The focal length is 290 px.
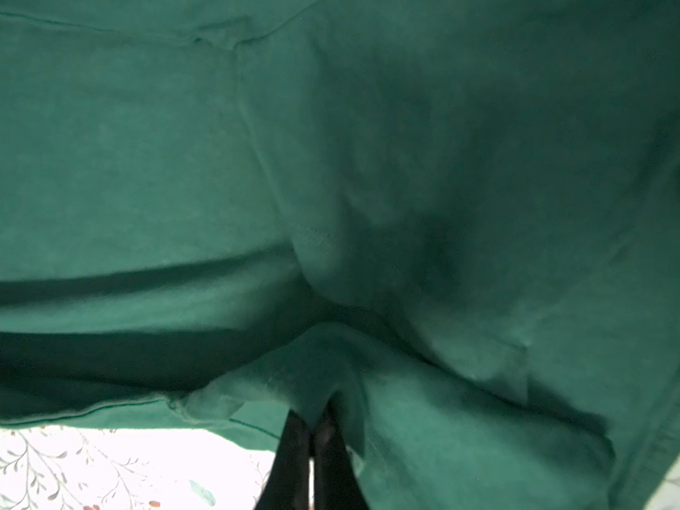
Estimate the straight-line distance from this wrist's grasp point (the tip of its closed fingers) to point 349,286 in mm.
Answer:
59

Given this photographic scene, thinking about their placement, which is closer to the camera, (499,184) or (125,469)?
(499,184)

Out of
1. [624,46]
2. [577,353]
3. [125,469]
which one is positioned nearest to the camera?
[624,46]

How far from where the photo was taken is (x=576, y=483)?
139 mm

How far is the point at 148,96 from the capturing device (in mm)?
130

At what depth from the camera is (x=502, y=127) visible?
5.05 inches

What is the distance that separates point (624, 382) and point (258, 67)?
209mm

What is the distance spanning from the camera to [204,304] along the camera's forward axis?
0.481 feet

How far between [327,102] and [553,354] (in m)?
0.147

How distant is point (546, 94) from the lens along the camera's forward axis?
0.125 metres

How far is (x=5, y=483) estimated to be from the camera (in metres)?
0.183

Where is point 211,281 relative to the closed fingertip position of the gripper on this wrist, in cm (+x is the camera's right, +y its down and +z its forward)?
(-5.7, -3.6, 4.8)

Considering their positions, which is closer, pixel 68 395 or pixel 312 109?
pixel 312 109

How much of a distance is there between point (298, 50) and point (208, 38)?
4.2cm

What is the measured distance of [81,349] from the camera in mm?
158

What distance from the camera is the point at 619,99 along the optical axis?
0.125 m

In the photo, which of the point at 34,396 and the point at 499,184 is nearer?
the point at 499,184

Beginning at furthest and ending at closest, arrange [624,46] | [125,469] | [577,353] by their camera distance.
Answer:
[125,469] > [577,353] > [624,46]

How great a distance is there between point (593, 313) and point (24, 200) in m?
0.289

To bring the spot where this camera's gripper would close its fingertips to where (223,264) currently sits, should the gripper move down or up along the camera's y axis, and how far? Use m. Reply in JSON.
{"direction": "up", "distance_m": 0.044}

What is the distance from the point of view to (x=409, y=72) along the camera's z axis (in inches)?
4.87

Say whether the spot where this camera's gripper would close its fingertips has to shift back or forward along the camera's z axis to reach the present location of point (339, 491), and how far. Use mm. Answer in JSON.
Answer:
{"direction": "back", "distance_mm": 35}

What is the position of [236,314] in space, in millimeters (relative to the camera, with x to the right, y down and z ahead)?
(-56, 30, 149)

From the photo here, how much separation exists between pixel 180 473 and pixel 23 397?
0.104 metres

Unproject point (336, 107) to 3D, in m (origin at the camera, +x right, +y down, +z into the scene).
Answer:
(-0.002, -0.061, 0.124)

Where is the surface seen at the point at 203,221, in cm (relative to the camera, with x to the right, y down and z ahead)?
(-7.0, -1.6, 13.9)

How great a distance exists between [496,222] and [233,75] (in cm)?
13.5
